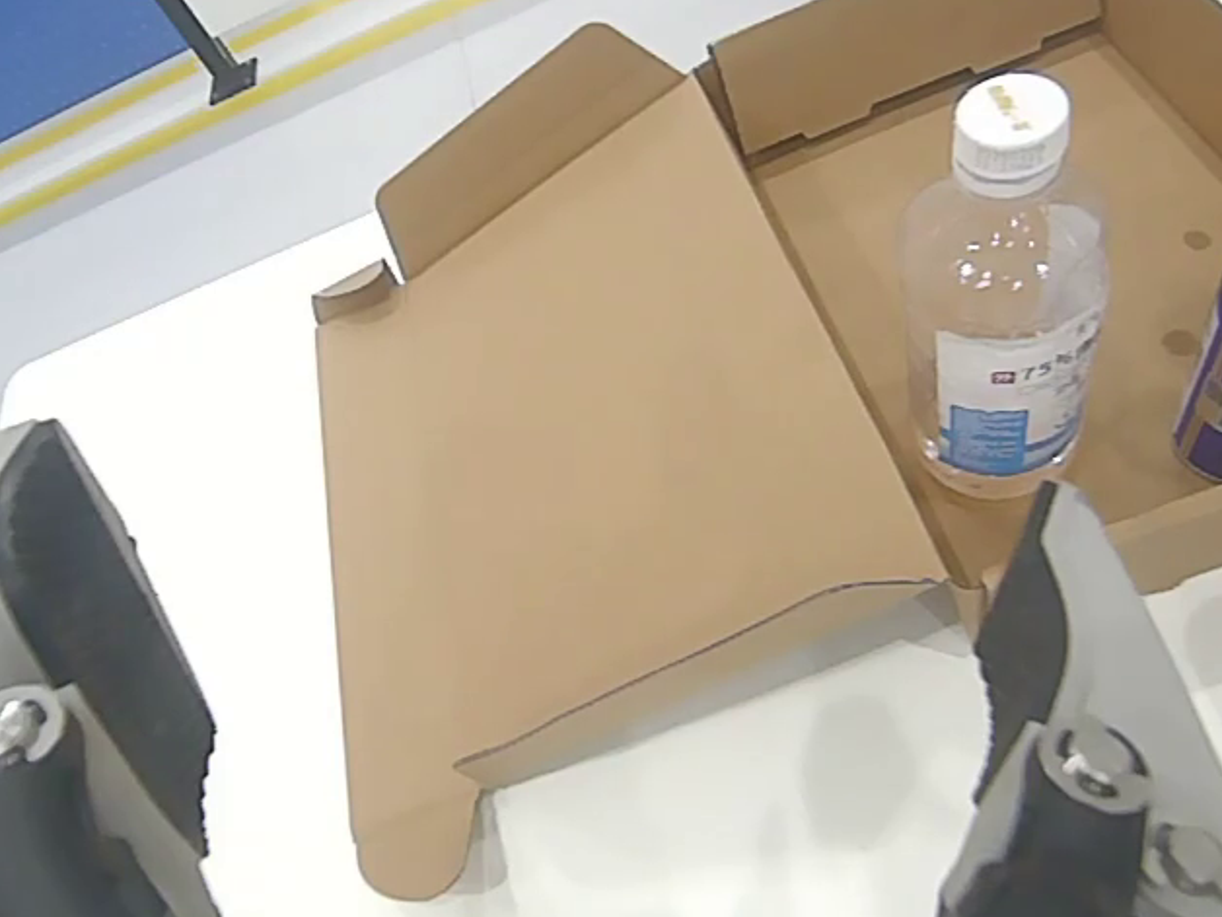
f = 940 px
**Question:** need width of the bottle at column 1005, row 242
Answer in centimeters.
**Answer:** 6.0 cm

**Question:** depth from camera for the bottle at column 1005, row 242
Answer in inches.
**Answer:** 10.9 in

